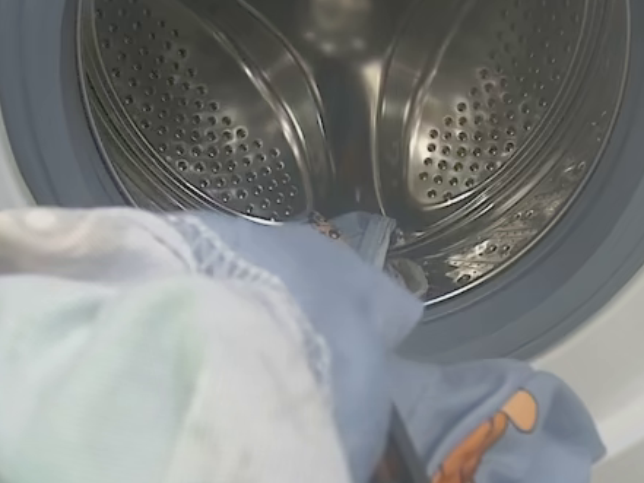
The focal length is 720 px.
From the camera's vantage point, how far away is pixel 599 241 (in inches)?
14.67

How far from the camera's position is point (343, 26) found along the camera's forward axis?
2.139 feet

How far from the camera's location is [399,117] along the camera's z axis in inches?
26.20

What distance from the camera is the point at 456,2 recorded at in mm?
635

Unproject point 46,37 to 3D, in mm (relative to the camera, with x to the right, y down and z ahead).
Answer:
(-120, -88, 321)

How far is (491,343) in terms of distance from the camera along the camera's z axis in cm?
39.3

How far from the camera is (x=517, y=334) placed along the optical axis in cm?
39.0

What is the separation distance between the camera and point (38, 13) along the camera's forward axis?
1.038 ft

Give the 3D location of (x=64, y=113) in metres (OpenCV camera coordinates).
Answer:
(-0.118, -0.058, 0.336)

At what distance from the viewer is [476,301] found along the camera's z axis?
1.360 feet

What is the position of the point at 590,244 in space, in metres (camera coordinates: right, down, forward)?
(0.144, 0.003, 0.377)

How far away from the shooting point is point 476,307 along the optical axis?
0.411 metres
